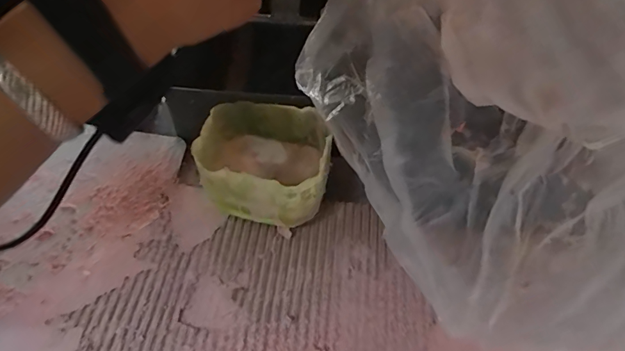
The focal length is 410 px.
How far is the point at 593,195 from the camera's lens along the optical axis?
8.98 inches

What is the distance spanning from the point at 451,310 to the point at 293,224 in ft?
0.390

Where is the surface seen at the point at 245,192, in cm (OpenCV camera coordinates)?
(-4.6, 1.2, 28.0)

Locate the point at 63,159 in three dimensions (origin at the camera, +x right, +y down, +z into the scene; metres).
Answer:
(-0.205, -0.013, 0.335)

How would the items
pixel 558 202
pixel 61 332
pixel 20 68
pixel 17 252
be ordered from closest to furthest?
1. pixel 20 68
2. pixel 558 202
3. pixel 61 332
4. pixel 17 252

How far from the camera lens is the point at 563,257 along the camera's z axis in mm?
228

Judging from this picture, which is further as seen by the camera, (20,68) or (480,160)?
(480,160)

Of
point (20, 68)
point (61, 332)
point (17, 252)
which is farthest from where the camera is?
point (17, 252)

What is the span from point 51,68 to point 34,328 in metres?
0.173

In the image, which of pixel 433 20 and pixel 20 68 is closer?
pixel 20 68

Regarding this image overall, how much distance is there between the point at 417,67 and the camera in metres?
0.244

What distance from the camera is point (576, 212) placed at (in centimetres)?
23.3

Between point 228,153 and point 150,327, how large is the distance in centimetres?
14.2

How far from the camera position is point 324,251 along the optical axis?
307 mm

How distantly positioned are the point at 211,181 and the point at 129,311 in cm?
10.3

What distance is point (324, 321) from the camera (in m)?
0.277

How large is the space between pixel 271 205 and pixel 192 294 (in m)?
0.084

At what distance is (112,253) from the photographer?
29.8 cm

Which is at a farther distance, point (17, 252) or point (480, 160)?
point (17, 252)

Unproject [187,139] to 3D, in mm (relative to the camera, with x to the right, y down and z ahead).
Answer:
(-108, -31, 355)

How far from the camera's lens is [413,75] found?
24.3 centimetres

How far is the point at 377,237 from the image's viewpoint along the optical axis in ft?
1.022

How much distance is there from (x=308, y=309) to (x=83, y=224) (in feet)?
0.592
